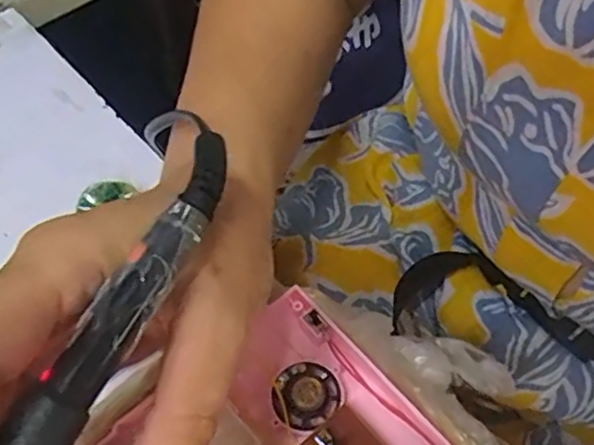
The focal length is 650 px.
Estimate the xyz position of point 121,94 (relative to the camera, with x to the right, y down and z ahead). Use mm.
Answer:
(-208, -152, 787)

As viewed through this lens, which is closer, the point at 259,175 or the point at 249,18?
the point at 259,175

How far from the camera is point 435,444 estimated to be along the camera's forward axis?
0.261m

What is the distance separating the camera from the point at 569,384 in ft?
1.154

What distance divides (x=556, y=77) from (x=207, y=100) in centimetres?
13.4

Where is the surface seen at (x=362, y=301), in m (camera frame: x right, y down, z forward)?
(0.040, 0.048, 0.391)

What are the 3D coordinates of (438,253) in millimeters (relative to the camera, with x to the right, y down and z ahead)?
(84, 19, 382)

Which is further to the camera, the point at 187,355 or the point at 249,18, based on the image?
the point at 249,18

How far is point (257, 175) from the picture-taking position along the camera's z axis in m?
0.246

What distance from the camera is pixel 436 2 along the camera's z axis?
249 millimetres

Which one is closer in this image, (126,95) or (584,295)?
(584,295)

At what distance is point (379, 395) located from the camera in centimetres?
27.1

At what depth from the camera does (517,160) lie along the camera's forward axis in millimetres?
246

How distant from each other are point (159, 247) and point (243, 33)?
0.509 feet

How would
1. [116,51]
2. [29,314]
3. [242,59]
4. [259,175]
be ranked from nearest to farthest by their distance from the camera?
[29,314] < [259,175] < [242,59] < [116,51]

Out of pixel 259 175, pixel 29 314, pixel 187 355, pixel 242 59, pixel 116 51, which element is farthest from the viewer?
pixel 116 51

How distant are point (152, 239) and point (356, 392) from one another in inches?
5.20

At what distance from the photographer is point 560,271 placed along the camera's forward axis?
311mm

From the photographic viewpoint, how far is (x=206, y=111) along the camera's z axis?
0.856ft

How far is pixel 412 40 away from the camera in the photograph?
0.269 meters

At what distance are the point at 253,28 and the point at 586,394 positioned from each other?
26.3 cm

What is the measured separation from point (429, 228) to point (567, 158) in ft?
0.517
